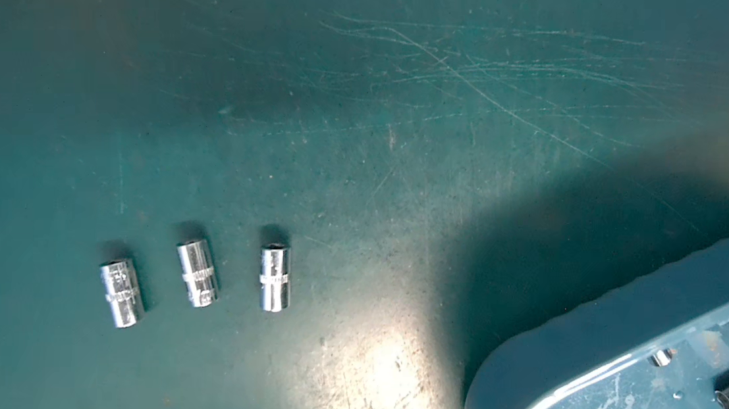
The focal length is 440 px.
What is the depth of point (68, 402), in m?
0.191
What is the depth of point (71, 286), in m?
0.185
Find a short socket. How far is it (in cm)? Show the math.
Location: (272, 275)
Edges: (273, 244), (275, 311)
Size in pixels = sqrt((275 - 273)**2 + (311 - 244)**2) = 67 px
Real size ~ 2.9 cm
Distance from the camera = focal length * real size / size in pixels = 440 * 2.9 / 67 = 19.0 cm
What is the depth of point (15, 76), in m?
0.172
